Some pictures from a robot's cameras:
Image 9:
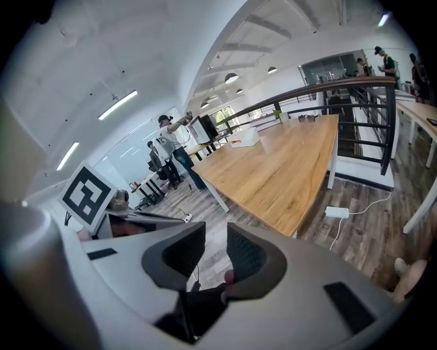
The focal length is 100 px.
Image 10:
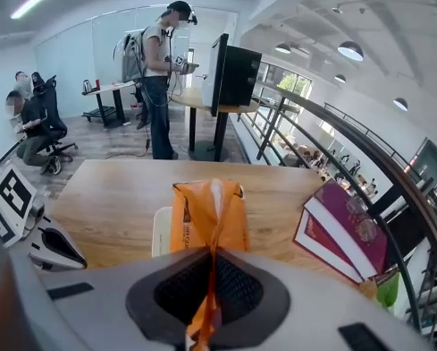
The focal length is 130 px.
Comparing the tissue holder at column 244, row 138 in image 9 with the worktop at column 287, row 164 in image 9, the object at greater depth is the tissue holder.
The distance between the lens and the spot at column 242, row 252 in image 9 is 0.077 m.
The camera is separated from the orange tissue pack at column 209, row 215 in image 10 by 0.107 m.
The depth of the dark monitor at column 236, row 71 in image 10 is 0.919 m.
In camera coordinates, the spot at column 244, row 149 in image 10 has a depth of 1.948 m.
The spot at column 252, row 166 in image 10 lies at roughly 0.503 m from the camera.
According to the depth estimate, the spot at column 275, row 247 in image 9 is 0.056 m from the camera.
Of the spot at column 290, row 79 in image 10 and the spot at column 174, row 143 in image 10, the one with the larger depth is the spot at column 290, row 79 in image 10.
